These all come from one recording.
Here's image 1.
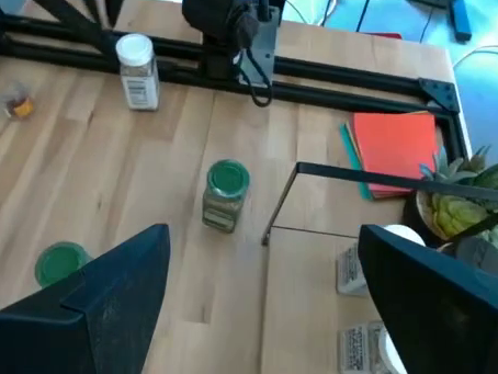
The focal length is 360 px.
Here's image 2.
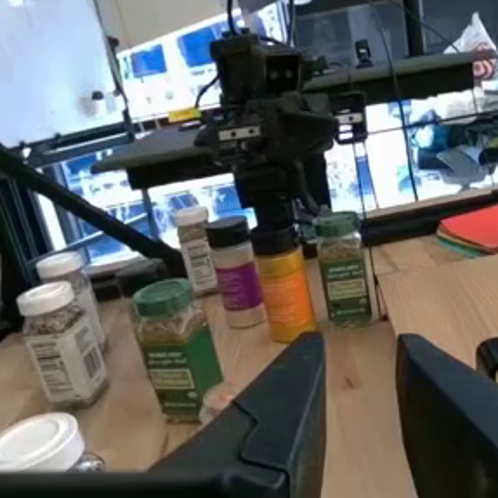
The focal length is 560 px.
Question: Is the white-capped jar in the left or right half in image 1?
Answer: Left.

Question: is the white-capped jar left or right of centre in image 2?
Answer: Left.

